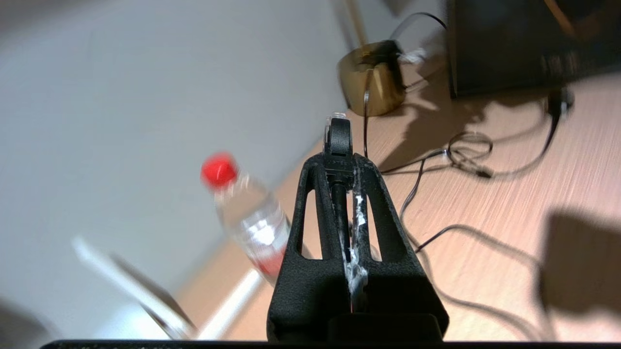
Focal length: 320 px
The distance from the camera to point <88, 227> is 41.4 centimetres.
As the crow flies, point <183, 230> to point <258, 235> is 23.4 centimetres.
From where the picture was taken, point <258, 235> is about 33.3 centimetres away.
